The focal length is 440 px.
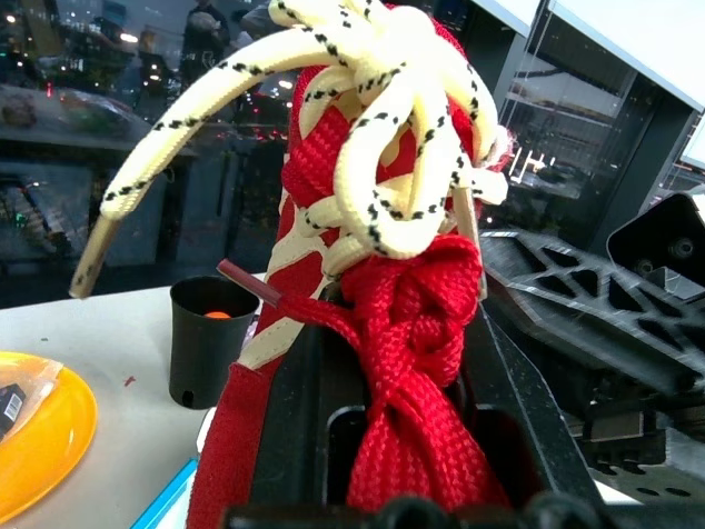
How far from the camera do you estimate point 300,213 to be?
0.084 metres

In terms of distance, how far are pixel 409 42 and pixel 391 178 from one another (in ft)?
0.071

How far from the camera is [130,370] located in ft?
1.455

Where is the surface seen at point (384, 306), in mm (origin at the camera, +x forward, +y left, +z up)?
(63, -5, -6)

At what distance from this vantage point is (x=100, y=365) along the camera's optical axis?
438mm

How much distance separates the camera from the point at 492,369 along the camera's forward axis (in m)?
0.065

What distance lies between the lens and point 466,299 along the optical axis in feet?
0.206

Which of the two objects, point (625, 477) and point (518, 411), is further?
point (625, 477)

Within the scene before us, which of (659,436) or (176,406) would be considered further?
(176,406)

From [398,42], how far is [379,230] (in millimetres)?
32

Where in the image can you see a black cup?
(209, 331)

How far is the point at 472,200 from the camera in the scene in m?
0.070

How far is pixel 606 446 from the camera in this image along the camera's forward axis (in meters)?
0.098

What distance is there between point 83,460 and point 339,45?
0.386 m

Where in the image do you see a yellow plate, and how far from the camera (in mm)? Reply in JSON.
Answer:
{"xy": [43, 443], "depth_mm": 326}

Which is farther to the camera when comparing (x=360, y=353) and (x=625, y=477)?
(x=625, y=477)

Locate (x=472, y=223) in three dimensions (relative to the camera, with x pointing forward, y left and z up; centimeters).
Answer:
(6.9, -1.9, 0.6)

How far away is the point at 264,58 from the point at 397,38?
21 millimetres

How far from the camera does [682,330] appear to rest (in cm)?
9.3
